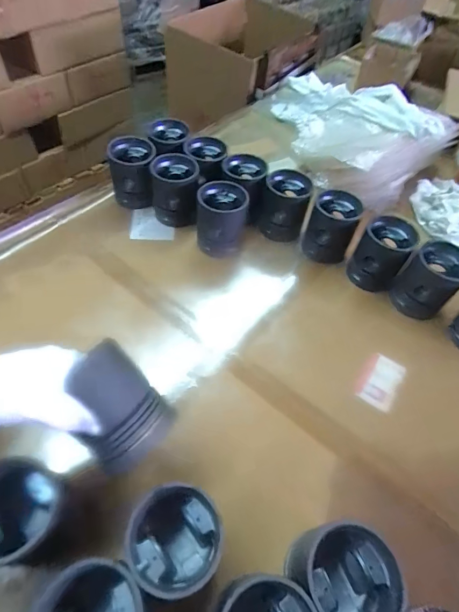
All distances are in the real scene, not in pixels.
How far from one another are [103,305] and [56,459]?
288 millimetres

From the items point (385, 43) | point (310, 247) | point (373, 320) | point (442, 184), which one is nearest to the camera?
point (373, 320)

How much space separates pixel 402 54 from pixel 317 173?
0.686 meters

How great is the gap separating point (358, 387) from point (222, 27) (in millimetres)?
1511

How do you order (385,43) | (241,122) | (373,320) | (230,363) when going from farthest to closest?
(385,43) > (241,122) > (373,320) > (230,363)

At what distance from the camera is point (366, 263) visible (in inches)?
25.66

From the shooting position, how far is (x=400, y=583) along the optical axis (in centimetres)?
32.3

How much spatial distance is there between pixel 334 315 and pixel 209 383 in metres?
0.250

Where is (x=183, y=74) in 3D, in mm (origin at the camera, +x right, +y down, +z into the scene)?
(-142, -716, 1108)

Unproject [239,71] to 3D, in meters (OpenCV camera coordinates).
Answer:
(0.030, -0.678, 1.036)

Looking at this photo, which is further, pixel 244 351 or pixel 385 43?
pixel 385 43

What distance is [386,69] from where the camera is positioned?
46.38 inches

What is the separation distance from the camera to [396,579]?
32.6 cm

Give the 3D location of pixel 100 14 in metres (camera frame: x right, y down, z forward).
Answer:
(-0.516, -1.167, 1.435)

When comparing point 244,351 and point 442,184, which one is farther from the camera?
point 442,184

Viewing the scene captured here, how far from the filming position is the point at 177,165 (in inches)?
28.41

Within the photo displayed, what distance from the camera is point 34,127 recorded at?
1.607 meters

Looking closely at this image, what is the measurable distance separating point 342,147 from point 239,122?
360mm

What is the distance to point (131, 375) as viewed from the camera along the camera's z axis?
343mm

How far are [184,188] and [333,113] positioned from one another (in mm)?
462

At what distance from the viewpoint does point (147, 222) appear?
0.745m

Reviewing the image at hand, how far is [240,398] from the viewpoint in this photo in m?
0.546

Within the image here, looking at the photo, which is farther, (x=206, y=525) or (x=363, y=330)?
(x=363, y=330)
